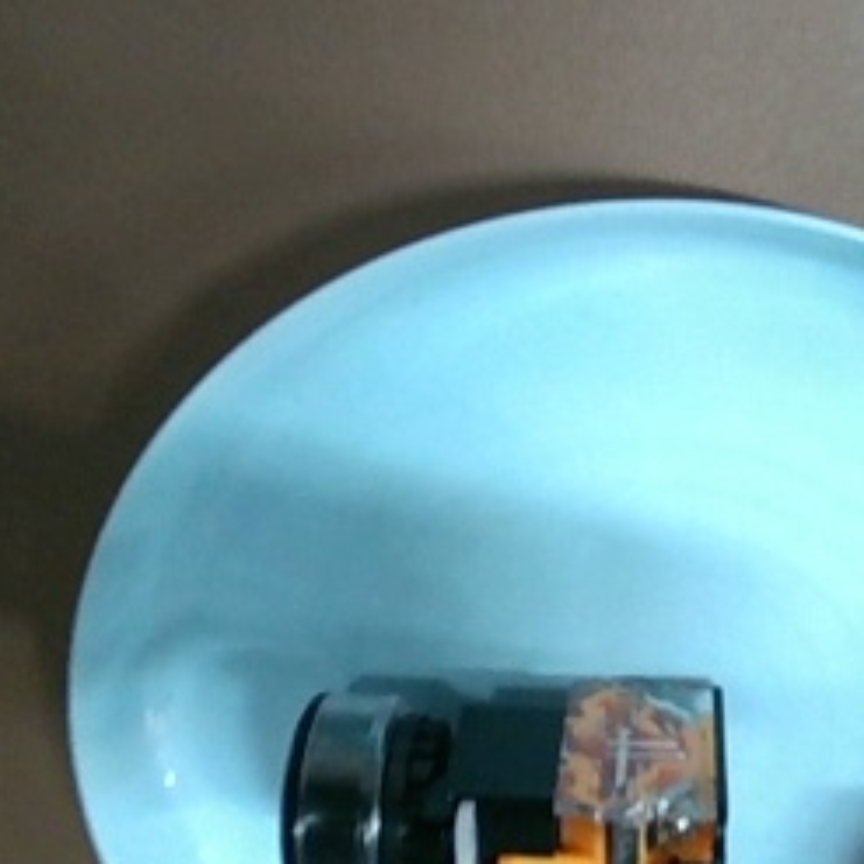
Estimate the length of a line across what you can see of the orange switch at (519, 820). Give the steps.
Physical size ≈ 6.7 cm
Opposite edges: (281, 817), (725, 824)
Size in the image = √((725 - 281)² + (824 - 817)²) = 444 px
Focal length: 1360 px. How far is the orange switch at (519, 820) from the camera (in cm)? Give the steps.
Distance = focal length · physical size / size in the image = 1360 · 6.7 / 444 = 20.5 cm
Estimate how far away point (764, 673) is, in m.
0.222
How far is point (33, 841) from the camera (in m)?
0.252
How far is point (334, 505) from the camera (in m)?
0.216
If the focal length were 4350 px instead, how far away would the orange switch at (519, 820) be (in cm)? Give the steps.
Distance = focal length · physical size / size in the image = 4350 · 6.7 / 444 = 65.6 cm
